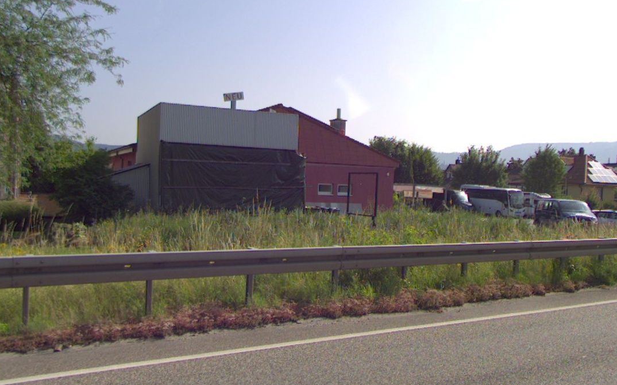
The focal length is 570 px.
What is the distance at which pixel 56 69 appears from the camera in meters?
22.1

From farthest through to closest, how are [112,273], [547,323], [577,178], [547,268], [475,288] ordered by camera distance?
[577,178] → [547,268] → [475,288] → [547,323] → [112,273]

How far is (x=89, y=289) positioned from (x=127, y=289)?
1.44 ft

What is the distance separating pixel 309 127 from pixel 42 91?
53.4 feet

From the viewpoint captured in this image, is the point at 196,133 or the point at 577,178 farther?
the point at 577,178

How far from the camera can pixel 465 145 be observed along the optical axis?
7034 cm

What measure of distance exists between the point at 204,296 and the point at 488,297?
440 centimetres

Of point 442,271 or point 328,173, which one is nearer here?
point 442,271

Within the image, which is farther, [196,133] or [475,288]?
[196,133]

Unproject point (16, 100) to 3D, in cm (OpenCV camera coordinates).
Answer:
(-1063, -322, 1998)

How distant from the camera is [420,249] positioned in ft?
27.9

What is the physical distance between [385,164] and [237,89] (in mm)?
13271

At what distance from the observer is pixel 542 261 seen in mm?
10650

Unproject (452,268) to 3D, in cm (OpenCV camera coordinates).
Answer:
(234, 120, 942)

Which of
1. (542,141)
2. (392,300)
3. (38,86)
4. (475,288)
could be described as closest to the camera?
(392,300)

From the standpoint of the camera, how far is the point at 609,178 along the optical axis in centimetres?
7768

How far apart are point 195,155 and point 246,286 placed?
16.4 meters

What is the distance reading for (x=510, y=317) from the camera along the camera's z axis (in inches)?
294

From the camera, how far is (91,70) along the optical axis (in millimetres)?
21488

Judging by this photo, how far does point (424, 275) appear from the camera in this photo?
8972 millimetres

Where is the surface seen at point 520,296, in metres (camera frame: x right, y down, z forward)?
(3.28, 1.56, 9.01)

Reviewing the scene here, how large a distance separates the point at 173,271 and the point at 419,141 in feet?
219

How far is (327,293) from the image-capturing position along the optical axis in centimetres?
768
